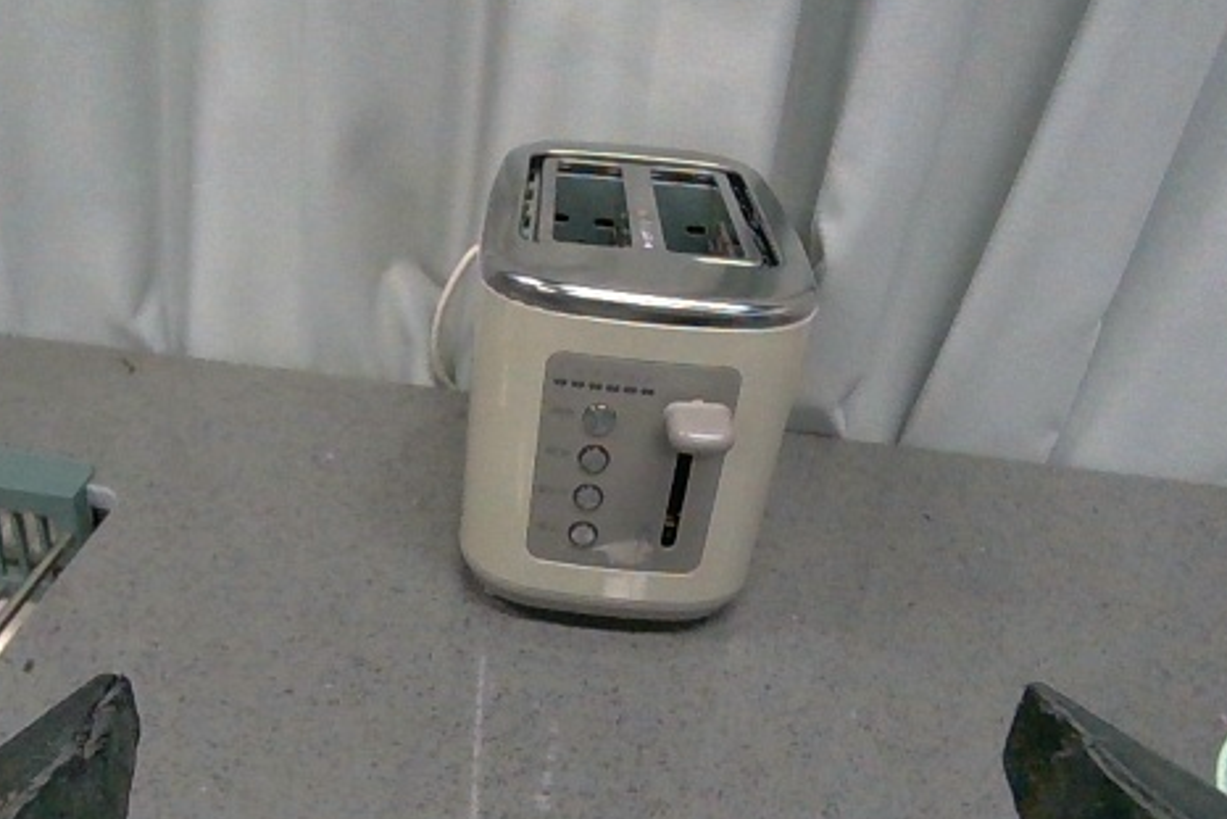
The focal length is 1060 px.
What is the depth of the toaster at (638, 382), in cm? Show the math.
Actual size ≈ 14.2 cm
Opposite edges: (472, 368), (790, 395)
Size in the image = sqrt((790 - 472)^2 + (395 - 368)^2) = 319 px
Distance = focal length * actual size / size in the image = 1060 * 14.2 / 319 = 47.2 cm
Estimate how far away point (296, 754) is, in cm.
45.8
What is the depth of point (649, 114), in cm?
64.0
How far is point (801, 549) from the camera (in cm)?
61.3
